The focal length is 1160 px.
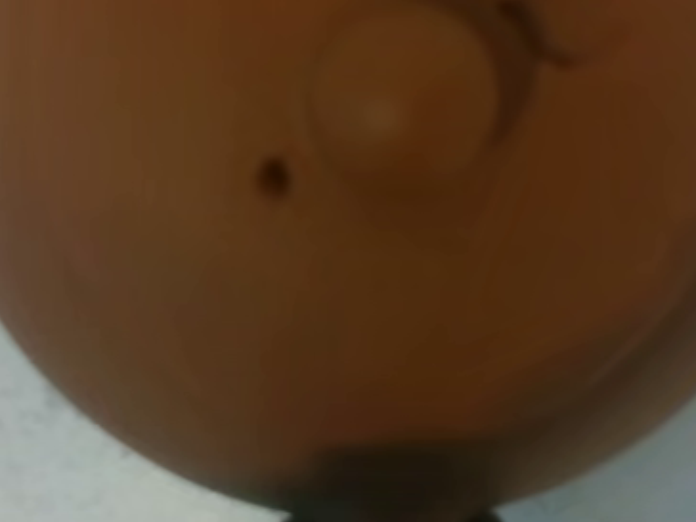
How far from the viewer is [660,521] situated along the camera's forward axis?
0.161 metres

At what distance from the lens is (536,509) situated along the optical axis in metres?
0.164

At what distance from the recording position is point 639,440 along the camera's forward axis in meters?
0.151

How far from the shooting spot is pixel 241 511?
17.1cm

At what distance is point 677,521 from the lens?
161 mm

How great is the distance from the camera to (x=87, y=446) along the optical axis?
0.173 metres

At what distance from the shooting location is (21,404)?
0.174 metres
